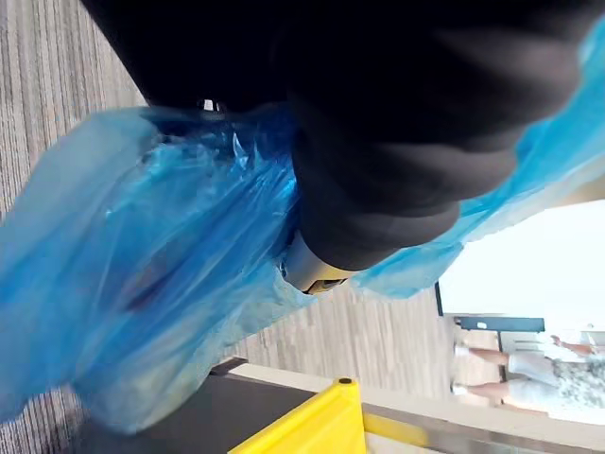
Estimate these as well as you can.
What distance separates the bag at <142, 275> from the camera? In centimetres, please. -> 11.4 cm
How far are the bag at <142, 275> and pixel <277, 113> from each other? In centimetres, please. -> 8.2 cm
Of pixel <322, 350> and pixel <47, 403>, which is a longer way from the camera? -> pixel <322, 350>
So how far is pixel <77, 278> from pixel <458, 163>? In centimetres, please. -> 14.8 cm
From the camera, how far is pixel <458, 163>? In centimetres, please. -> 6.8 cm
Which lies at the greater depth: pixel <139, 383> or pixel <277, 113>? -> pixel <139, 383>
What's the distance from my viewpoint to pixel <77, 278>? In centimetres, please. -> 12.1 cm
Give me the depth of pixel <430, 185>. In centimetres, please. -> 7.2 cm
